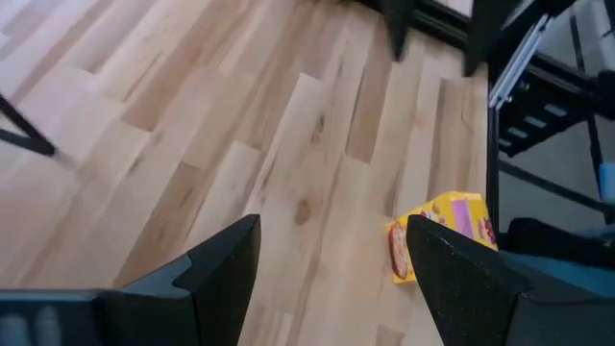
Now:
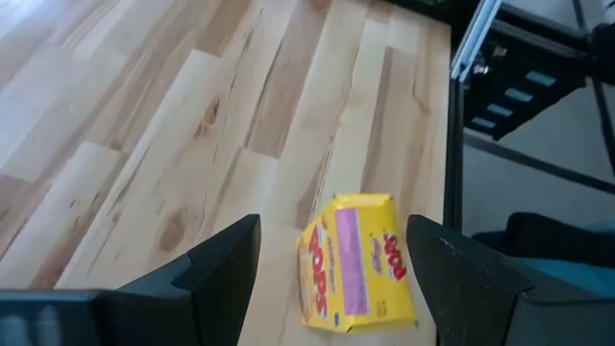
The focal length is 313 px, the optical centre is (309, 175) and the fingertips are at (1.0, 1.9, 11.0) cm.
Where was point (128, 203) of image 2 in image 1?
[270, 189]
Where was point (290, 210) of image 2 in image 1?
[380, 202]
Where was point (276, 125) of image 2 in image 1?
[366, 137]
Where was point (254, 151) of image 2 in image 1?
[352, 156]
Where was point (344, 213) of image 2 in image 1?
[456, 203]
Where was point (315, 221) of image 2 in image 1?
[420, 209]
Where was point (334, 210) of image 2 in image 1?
[450, 201]
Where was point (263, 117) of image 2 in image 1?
[356, 130]
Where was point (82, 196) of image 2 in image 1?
[238, 182]
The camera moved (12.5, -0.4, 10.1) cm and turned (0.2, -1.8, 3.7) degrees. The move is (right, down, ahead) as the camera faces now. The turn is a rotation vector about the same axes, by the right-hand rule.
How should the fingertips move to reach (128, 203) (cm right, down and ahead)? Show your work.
Match in image 1: (270, 189)
Lens distortion: small
Corrected for the turn = (270, 189) rotated by (-0.2, 1.8, -3.7) degrees = (281, 192)
Shift in x = 281 - 128 = 153 px
Pixels from centre = 281 - 309 = -28 px
Depth = (focal length · move right - pixels from centre · move ahead) / shift = (313 · 12.5 - (-28) · 10.1) / 153 = (3912.5 - (-282.8)) / 153 = 4195.3 / 153 = 27.4 cm
Right of the camera ≈ -16.1 cm
Down from the camera ≈ 2.4 cm
From the fingertips = (right, down, depth) - fingertips = (-16.1, 2.4, 27.4) - (1.0, 1.9, 11.0) = (-17.1, 0.5, 16.4) cm
Between the fingers? no
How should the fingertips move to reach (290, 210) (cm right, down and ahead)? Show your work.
Match in image 1: (380, 202)
Lens distortion: small
Corrected for the turn = (380, 202) rotated by (-0.2, 1.8, -3.7) degrees = (392, 198)
Shift in x = 392 - 290 = 102 px
Pixels from centre = 392 - 309 = 83 px
Depth = (focal length · move right - pixels from centre · move ahead) / shift = (313 · 12.5 - 83 · 10.1) / 102 = (3912.5 - 838.3) / 102 = 3074.2 / 102 = 30.1 cm
Right of the camera = (x - centre x) · depth / focal length = (290 - 309) · 30.1 / 313 = -1.8 cm
Down from the camera = (y - centre y) · depth / focal length = (210 - 175) · 30.1 / 313 = 3.4 cm
From the fingertips = (right, down, depth) - fingertips = (-1.8, 3.4, 30.1) - (1.0, 1.9, 11.0) = (-2.8, 1.5, 19.1) cm
Between the fingers? no
